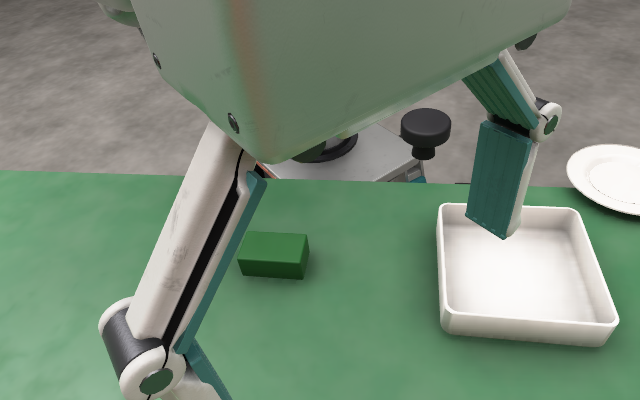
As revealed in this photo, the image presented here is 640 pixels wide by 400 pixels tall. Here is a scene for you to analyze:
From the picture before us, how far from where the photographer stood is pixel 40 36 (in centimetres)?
337.2

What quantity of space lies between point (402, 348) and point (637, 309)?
20.6 centimetres

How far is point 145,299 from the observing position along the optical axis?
115 mm

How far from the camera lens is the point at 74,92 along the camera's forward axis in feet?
8.58

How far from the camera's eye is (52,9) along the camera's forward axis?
3.84 m

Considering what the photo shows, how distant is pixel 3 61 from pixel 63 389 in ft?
11.66

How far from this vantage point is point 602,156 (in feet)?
1.67

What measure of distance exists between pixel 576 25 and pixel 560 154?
4.383 feet

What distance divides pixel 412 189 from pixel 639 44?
8.619 feet

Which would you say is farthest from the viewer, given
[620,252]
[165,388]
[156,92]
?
[156,92]

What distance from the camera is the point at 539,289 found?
1.300 feet

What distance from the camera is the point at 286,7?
67 mm

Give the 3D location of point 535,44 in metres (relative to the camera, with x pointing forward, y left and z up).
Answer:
(2.503, -1.235, 0.891)

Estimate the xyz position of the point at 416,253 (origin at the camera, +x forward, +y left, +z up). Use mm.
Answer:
(443, -98, -54)

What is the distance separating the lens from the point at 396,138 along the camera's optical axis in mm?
1034

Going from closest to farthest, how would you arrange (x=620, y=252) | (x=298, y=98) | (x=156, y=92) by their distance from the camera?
1. (x=298, y=98)
2. (x=620, y=252)
3. (x=156, y=92)

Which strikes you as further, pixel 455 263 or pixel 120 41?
pixel 120 41

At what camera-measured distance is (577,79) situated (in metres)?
2.19

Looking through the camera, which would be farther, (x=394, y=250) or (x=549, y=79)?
(x=549, y=79)

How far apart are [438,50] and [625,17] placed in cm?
332.0

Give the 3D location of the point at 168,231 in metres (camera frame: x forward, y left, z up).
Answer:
(0.112, 0.039, -0.008)

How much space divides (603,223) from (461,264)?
160 millimetres
